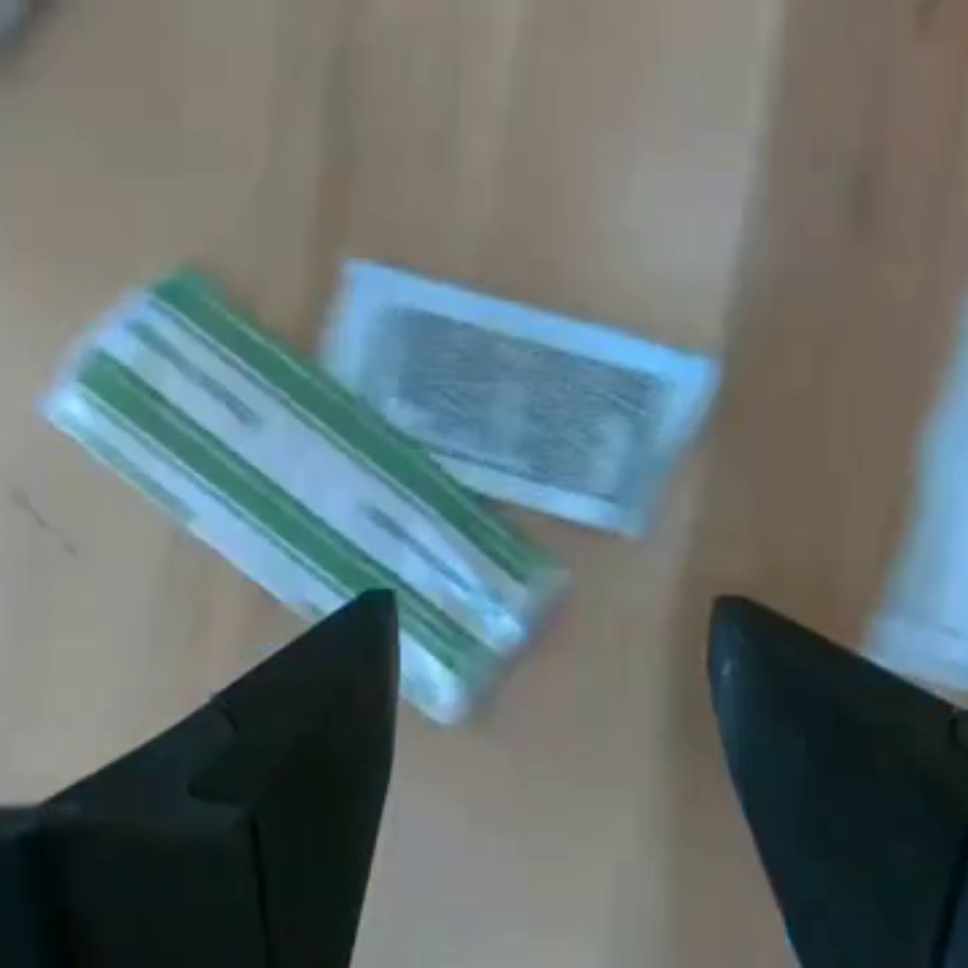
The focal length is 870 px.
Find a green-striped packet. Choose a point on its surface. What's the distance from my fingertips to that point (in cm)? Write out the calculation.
Where the fingertips would meet: pixel (570, 644), depth ≈ 11.0 cm
Green-striped packet: pixel (299, 490), depth ≈ 14.7 cm
Forward = object depth − fingertip depth = 14.7 − 11.0 = 3.7 cm
Right of the fingertips ≈ -4.2 cm
Down from the fingertips ≈ -1.9 cm
Total distance = √(forward² + right² + down²) = √(3.7² + (-4.2)² + (-1.9)²) = 5.9 cm
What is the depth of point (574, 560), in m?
0.146
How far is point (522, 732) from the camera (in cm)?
14.5
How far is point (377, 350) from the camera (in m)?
0.148
